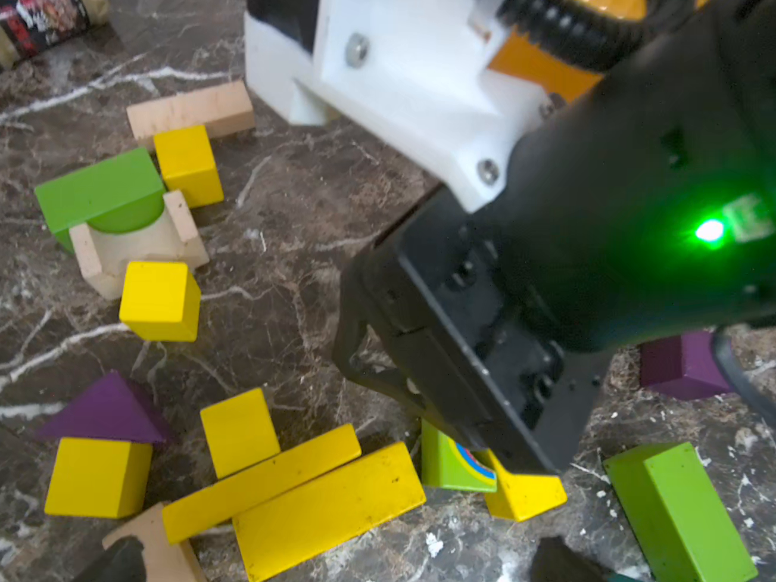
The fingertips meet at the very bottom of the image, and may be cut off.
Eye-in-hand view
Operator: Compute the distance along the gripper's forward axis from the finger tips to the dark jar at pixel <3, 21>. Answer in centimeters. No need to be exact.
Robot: 23 centimeters
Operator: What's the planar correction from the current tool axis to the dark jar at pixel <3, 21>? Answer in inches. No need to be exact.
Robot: 8 inches to the left, then 5 inches up
